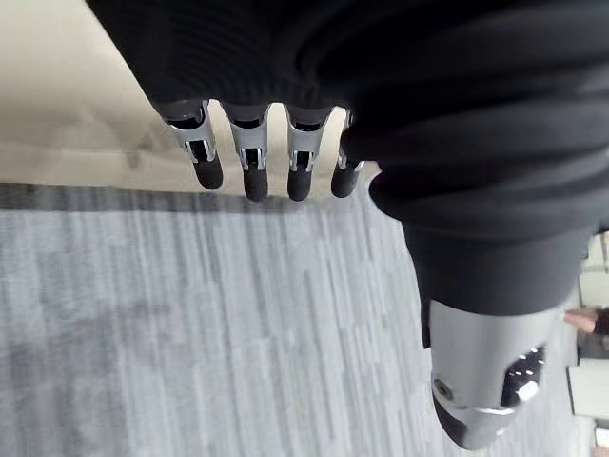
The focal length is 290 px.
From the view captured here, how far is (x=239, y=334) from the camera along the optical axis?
743mm

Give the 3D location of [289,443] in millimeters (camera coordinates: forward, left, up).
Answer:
(785, 62, -561)

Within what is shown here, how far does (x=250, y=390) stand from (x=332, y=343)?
28.0 centimetres

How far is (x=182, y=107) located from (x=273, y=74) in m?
0.053

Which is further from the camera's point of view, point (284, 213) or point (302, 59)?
point (284, 213)

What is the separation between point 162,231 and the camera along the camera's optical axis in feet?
2.177

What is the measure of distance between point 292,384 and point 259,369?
11.9cm

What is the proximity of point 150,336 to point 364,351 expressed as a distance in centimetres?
63.7

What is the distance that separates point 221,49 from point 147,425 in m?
0.725

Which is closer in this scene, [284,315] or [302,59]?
[302,59]

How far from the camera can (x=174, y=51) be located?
0.067 metres

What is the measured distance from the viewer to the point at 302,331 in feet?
2.803

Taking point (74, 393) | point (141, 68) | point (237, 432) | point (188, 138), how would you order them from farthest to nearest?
point (237, 432)
point (74, 393)
point (188, 138)
point (141, 68)

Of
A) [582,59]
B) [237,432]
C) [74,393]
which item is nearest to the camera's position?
[582,59]

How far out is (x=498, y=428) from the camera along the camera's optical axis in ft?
0.327

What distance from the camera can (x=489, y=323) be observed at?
2.95 inches

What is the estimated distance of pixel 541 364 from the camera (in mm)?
80

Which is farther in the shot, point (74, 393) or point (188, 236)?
point (188, 236)

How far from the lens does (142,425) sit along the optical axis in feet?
1.860

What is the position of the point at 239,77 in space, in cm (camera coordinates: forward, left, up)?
(7.1, 1.8, 3.9)

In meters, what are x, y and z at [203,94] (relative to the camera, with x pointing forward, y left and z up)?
(0.083, 0.031, 0.041)

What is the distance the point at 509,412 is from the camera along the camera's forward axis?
3.61 inches

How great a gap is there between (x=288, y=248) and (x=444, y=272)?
2.618 feet
